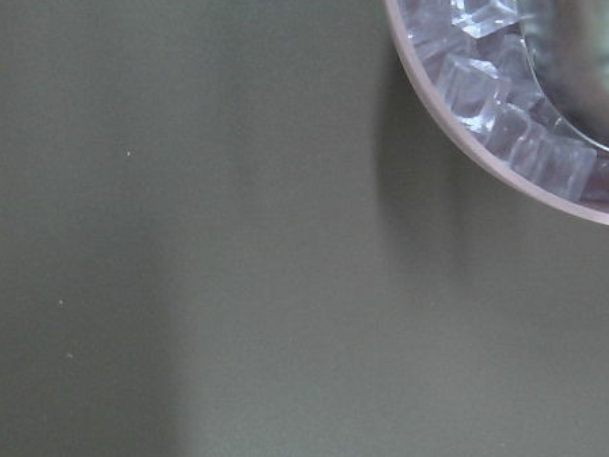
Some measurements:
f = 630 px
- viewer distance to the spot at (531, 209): 30.0 centimetres.
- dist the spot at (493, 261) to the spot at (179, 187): 15.4 centimetres.
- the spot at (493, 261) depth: 30.0 centimetres.
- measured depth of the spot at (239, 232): 29.9 centimetres.
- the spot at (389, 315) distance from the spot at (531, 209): 8.7 centimetres.
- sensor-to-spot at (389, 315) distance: 29.9 centimetres.
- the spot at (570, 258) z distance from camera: 30.1 centimetres.
